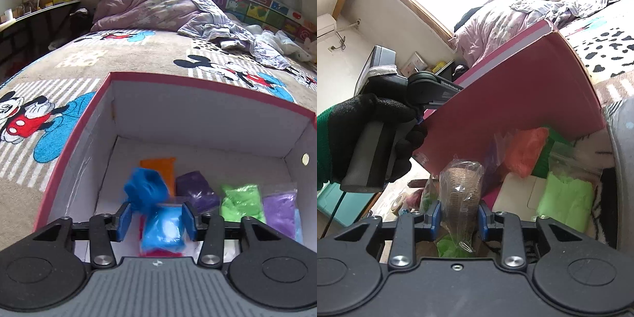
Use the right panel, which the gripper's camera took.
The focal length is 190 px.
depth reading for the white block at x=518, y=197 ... 14.3 cm
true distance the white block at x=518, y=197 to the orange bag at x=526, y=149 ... 3.8 cm
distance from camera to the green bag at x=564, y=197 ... 12.3 cm
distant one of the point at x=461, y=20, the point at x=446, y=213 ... the point at x=461, y=20
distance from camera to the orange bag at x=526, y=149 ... 14.3 cm
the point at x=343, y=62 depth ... 156.0 cm
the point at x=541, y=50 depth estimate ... 13.4 cm
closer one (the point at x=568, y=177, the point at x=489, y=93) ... the point at x=568, y=177
